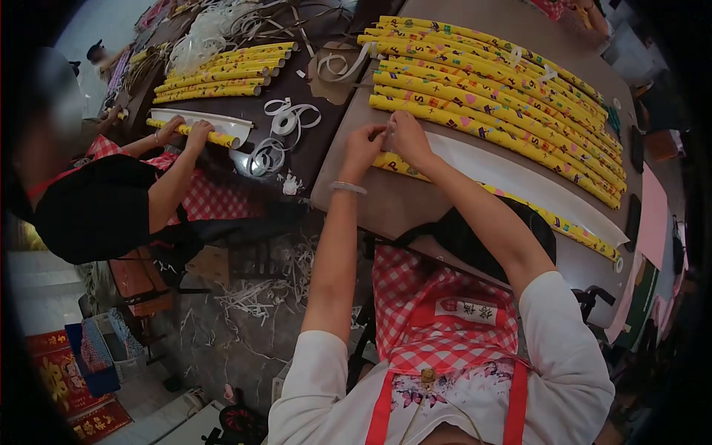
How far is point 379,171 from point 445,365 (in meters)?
0.357

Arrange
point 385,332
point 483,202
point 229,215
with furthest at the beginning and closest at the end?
1. point 229,215
2. point 385,332
3. point 483,202

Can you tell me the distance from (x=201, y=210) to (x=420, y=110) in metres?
0.608

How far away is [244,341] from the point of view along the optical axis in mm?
1376

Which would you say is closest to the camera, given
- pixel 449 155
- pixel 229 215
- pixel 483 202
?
pixel 483 202

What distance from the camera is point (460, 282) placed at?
531 mm

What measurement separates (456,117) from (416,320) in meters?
0.420

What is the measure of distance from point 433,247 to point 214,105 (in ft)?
2.324

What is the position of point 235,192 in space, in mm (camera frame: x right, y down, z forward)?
(-396, -103, 671)

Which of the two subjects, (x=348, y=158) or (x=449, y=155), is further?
(x=449, y=155)

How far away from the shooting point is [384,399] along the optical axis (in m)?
0.202

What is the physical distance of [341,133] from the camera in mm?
449

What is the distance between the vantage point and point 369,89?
0.443 metres

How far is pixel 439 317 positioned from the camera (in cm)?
42.4

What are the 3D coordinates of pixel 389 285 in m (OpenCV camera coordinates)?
(0.082, 0.150, 0.530)

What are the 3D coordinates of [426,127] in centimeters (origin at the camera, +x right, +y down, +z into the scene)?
(14.4, -19.4, 41.8)

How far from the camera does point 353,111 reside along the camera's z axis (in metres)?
0.445

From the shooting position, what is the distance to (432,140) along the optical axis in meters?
0.418

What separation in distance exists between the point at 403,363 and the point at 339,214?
0.236 m

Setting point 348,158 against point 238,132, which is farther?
point 238,132

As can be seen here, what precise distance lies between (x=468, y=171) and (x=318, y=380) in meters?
0.424

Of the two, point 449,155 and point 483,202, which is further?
point 449,155

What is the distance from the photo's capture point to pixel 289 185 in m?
0.470
